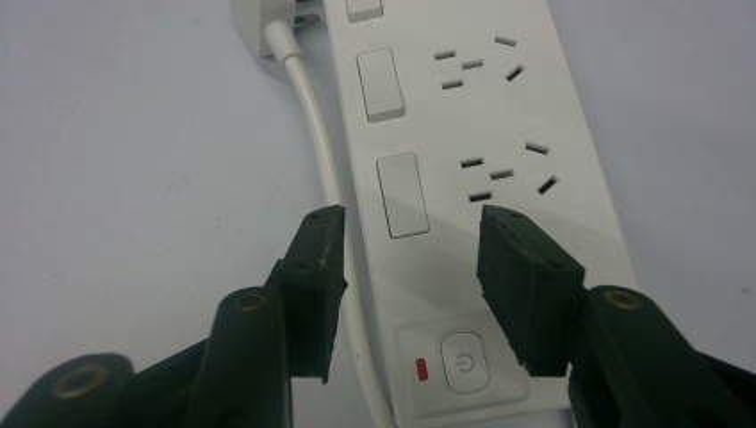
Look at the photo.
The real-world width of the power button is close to 1.3 cm.
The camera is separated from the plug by 15.6 cm.
